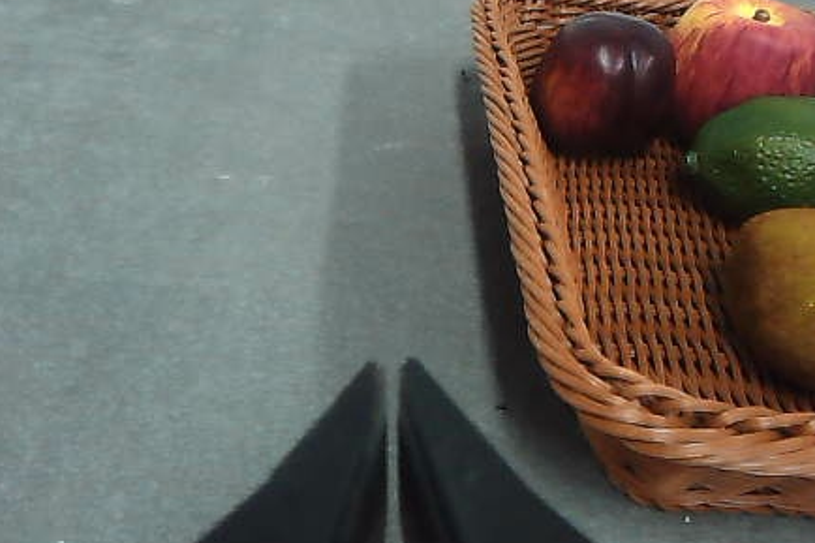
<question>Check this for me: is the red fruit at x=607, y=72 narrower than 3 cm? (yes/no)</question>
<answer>No.</answer>
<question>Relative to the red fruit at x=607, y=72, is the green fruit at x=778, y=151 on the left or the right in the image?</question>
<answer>right</answer>
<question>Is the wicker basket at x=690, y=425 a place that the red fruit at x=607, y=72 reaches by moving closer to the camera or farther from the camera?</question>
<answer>closer</answer>
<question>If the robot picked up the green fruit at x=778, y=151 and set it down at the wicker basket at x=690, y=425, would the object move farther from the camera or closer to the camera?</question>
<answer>closer</answer>
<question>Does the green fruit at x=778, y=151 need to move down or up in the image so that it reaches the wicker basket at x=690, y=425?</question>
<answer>down</answer>
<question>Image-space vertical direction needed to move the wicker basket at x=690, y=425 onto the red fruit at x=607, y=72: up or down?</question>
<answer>up</answer>
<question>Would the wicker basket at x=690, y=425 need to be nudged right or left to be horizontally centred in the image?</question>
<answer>left</answer>
